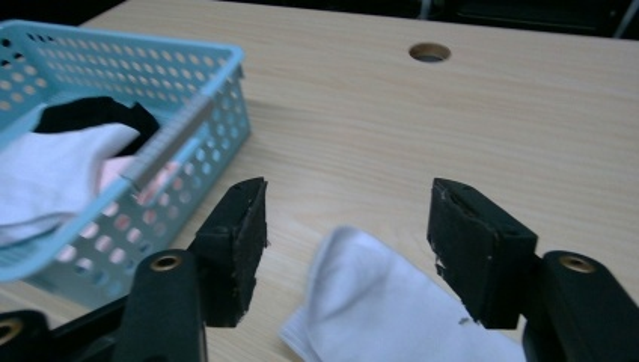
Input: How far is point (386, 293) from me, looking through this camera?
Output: approx. 0.206 m
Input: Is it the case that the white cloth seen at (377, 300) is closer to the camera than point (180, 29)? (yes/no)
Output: yes
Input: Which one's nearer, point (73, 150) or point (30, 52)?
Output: point (73, 150)
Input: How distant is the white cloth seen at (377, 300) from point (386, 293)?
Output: approx. 0.008 m
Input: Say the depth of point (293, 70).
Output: approx. 0.392 m
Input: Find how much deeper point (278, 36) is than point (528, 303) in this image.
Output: approx. 0.383 m
